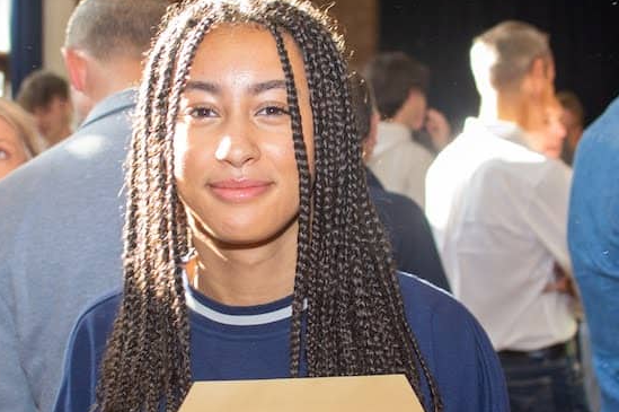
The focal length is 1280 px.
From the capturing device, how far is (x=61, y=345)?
195cm

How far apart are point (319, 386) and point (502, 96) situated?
2735mm

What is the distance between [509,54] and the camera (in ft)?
12.4

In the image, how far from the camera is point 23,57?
8193 millimetres

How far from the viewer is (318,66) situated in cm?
129

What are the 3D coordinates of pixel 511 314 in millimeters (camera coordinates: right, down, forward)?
(540, 290, 3447)

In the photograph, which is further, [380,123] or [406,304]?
[380,123]

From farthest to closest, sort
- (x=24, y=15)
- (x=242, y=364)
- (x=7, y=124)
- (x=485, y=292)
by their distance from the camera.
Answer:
1. (x=24, y=15)
2. (x=485, y=292)
3. (x=7, y=124)
4. (x=242, y=364)

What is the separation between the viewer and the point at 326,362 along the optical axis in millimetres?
1249

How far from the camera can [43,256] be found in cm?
196

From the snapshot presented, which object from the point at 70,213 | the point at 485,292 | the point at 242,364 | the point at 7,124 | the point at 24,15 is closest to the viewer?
the point at 242,364

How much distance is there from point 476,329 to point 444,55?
10284 mm

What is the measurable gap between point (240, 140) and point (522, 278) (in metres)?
2.36

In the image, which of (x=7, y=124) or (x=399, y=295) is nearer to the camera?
(x=399, y=295)

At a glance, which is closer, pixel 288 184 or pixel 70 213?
pixel 288 184

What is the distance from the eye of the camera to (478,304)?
348 cm

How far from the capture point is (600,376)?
2252 mm

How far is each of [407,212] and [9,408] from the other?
1.07 metres

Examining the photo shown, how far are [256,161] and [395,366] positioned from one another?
0.79 feet

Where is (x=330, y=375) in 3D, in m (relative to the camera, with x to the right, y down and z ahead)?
(0.02, 0.17, 1.25)

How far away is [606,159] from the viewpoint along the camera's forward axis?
2.21 meters

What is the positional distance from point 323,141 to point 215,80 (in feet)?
0.41

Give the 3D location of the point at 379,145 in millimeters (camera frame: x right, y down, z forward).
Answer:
(244, -213, 4482)
